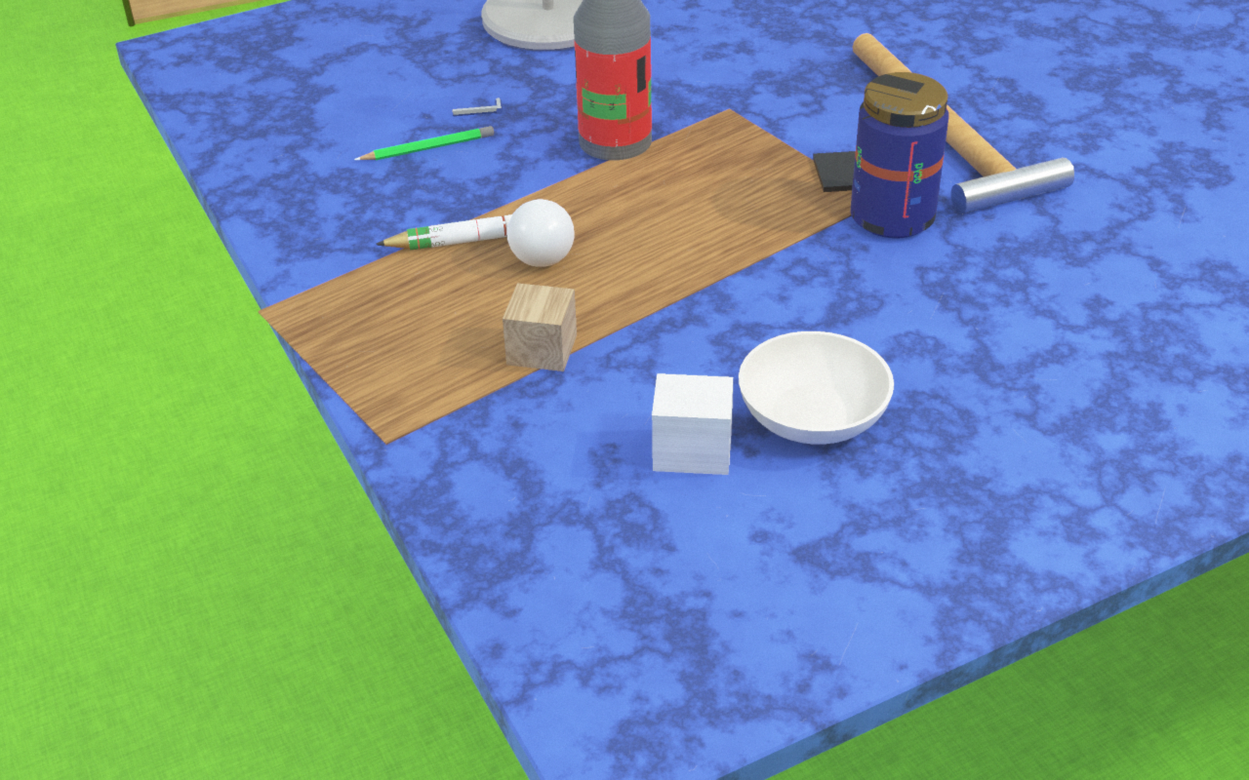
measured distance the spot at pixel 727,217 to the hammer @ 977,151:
0.8 ft
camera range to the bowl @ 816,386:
3.9 ft
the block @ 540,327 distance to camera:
3.9 ft
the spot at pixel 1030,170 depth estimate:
4.5 ft
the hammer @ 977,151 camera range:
4.6 ft
